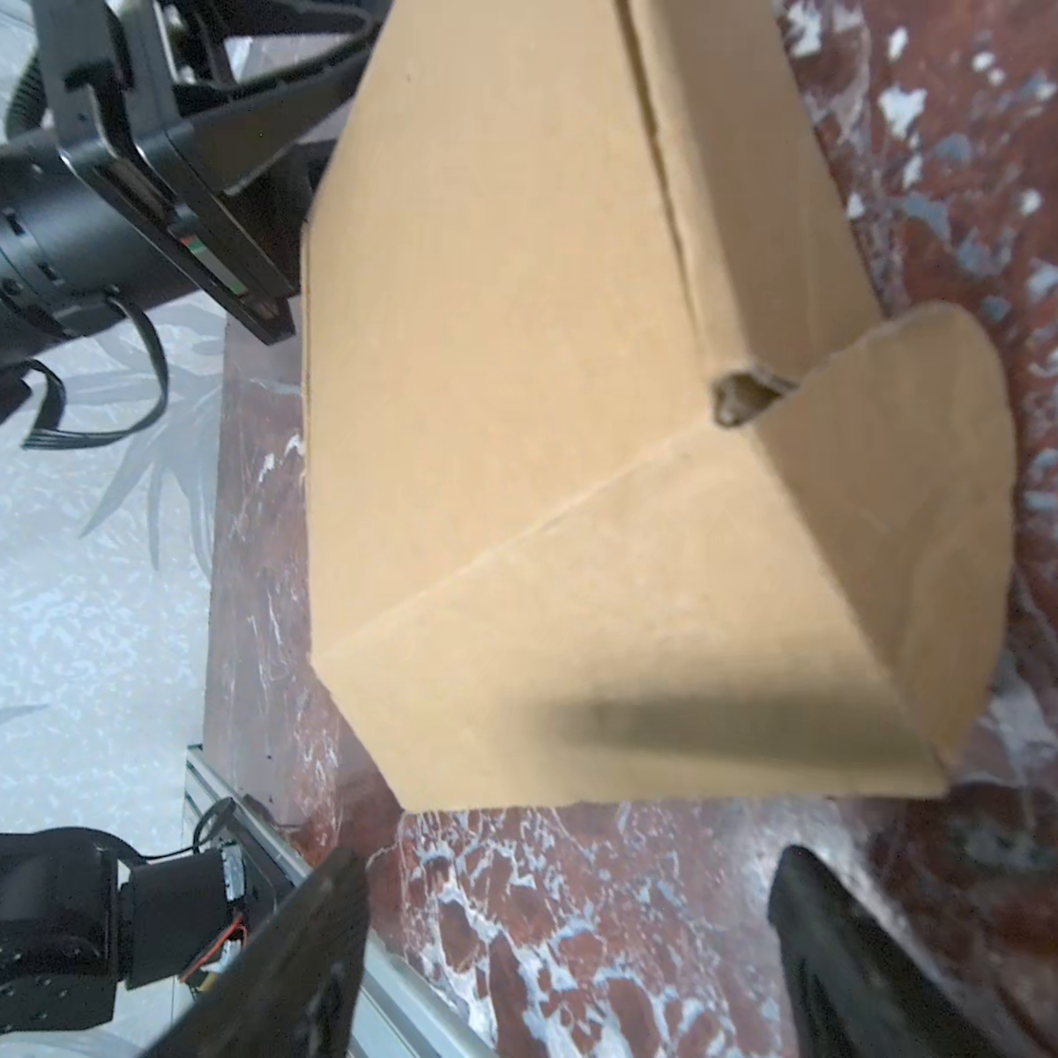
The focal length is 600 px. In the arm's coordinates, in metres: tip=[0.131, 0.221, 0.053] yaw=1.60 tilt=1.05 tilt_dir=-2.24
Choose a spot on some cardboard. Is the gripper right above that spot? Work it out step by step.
Cardboard: at (633, 600)
Going straight down, the gripper lands at: (731, 815)
Error right in the image ≈ 0.018 m, ignoring height (the point only appears left of the landing spot because of the viewpoint)
Error up in the image ≈ 0.040 m
Image right, in the arm's axes = (cos(yaw), sin(yaw)) = (cos(1.60), sin(1.60)) = (-0.029, 1.000)
Image up, in the arm's axes = (-sin(yaw), cos(yaw)) = (-1.000, -0.029)
Move = error right × image right + error up × image up = 0.018 × (-0.029, 1.000) + 0.040 × (-1.000, -0.029) = (-0.041, 0.017) m
Target = tip + move = (0.131, 0.221) + (-0.041, 0.017) = (0.090, 0.238) m
Length of the move = √((-0.041)² + 0.017²) = 0.044 m
Lined up (within 0.02 m)? 0.044 ≥ 0.02, so no
